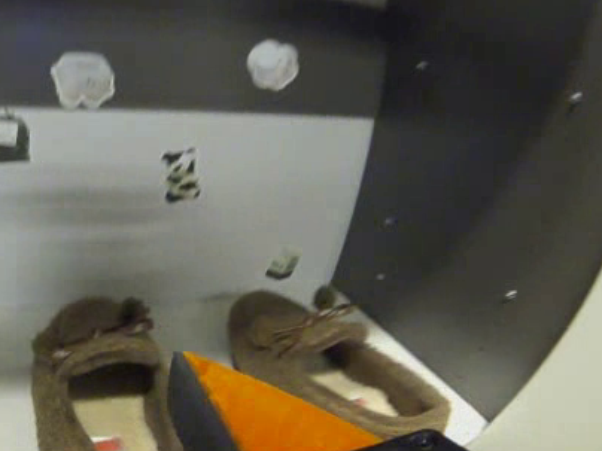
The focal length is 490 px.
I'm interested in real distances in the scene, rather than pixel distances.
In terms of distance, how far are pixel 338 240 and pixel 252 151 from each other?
0.171 meters

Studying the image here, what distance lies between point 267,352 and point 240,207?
0.541ft

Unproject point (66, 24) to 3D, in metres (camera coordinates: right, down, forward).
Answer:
(-0.154, -0.161, 0.274)

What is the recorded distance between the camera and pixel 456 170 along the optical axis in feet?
1.304

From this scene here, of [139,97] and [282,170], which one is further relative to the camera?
[282,170]

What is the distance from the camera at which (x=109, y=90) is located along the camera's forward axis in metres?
0.314

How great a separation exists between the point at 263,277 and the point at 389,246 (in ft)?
0.438

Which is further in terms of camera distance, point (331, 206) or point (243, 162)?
point (331, 206)

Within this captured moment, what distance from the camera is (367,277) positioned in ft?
1.651

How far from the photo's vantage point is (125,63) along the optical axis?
31.3cm

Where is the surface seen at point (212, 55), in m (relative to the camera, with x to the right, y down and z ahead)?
(-0.063, -0.151, 0.351)

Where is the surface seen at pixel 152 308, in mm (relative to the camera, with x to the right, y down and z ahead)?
(-132, 90, 424)

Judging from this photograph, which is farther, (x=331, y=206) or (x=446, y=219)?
(x=331, y=206)

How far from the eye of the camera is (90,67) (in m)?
0.298

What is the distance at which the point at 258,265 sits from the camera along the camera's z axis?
1.574 ft

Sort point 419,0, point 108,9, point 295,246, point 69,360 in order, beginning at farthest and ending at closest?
point 295,246 > point 419,0 > point 108,9 > point 69,360

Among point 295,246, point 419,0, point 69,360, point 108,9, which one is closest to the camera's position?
point 69,360

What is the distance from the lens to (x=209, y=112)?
371 mm

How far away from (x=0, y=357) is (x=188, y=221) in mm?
203

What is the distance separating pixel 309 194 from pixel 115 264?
0.658 feet

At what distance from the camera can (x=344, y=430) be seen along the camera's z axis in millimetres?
113

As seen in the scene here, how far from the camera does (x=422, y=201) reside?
43.6 cm

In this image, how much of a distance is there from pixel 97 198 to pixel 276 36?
0.216m
